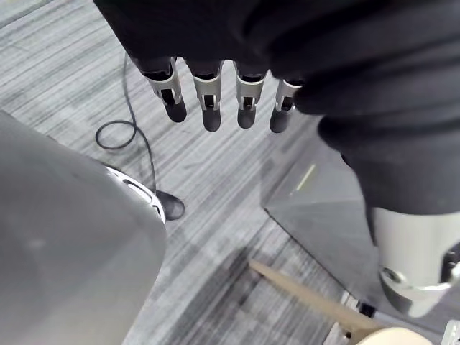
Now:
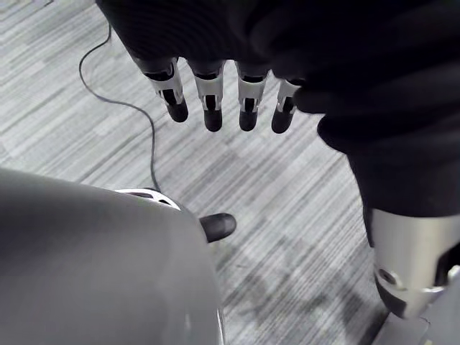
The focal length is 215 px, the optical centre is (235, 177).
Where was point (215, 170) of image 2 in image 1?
hidden
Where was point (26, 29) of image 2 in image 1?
out of view
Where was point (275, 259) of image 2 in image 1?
hidden
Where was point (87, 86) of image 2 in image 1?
out of view
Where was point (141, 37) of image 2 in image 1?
on the gripper
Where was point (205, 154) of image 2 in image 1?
hidden
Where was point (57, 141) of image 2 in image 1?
out of view
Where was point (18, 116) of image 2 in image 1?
out of view
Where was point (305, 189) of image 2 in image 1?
hidden
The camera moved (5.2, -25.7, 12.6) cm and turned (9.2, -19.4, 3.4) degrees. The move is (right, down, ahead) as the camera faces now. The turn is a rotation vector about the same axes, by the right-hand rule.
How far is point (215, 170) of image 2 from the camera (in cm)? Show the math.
Match in image 1: hidden, so can't triangulate
Depth by eye ≈ 61.0 cm
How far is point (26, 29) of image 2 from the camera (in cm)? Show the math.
Match in image 1: out of view, so can't triangulate
Depth by eye ≈ 75.3 cm
